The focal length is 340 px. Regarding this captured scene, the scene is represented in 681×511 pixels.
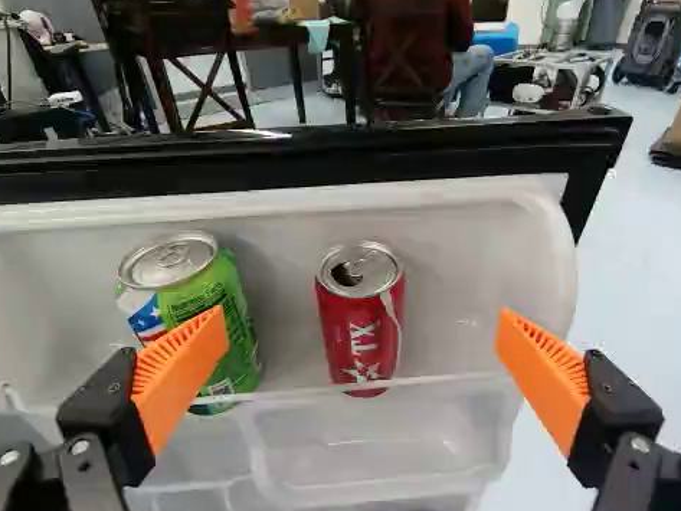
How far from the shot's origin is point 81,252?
239mm

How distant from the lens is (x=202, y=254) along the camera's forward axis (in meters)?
0.209

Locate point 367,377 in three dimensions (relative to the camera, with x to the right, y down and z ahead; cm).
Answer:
(1.9, 8.1, 23.3)

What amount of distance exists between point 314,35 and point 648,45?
3584 mm

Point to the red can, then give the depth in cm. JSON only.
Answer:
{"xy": [362, 324], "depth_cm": 20.3}

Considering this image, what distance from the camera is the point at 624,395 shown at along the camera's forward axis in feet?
0.367

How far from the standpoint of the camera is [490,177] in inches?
8.16

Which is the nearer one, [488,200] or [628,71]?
[488,200]

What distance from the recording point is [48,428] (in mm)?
261

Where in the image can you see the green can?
(231, 313)

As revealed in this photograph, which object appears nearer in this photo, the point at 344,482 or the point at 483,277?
the point at 483,277

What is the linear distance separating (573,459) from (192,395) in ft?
0.486

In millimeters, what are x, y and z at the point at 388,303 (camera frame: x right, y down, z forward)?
(28, 27, 201)

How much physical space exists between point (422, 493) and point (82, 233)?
0.388 metres

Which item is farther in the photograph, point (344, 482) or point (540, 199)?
point (344, 482)

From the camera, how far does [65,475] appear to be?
10.0 centimetres

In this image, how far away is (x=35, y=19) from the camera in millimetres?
2197

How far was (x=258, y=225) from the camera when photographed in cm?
22.9

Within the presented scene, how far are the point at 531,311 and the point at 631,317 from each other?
1192 mm
